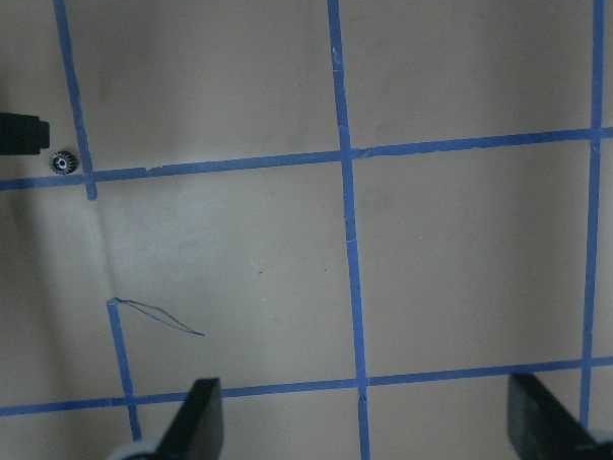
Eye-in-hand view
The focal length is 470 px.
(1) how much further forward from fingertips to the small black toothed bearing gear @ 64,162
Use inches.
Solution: 12 in
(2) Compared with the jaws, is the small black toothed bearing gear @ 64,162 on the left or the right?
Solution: left
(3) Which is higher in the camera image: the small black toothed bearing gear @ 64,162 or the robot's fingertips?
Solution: the small black toothed bearing gear @ 64,162
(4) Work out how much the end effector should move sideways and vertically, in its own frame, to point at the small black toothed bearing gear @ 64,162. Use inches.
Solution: left: 10 in, then up: 3 in
